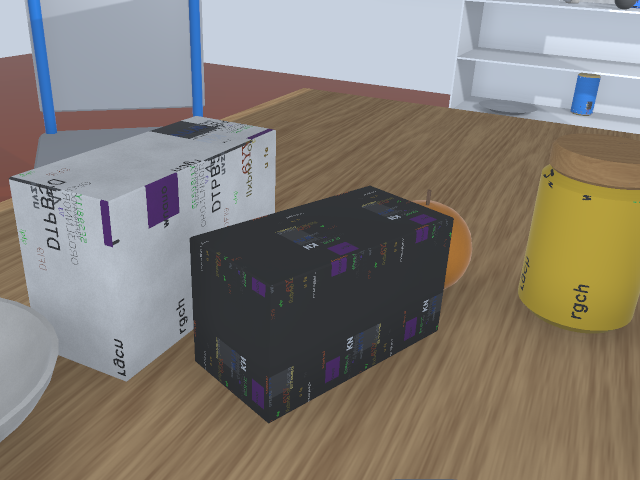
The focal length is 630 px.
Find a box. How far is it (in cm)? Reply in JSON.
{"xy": [135, 233], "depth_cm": 30.7}
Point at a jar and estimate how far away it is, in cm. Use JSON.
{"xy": [585, 235], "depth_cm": 36.1}
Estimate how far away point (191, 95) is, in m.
1.724
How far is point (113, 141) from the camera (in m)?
1.598
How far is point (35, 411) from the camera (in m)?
0.304
